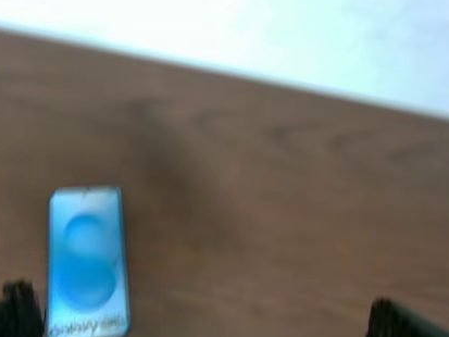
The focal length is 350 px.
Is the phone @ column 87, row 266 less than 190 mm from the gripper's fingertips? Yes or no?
no
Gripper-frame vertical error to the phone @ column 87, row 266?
151 mm down
